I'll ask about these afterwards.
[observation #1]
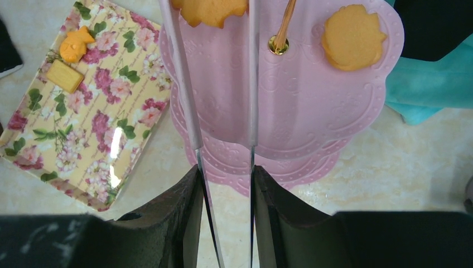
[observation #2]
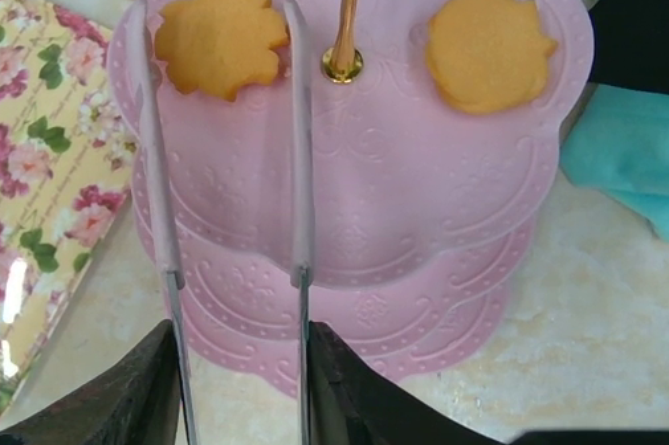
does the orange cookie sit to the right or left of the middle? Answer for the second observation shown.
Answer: Left.
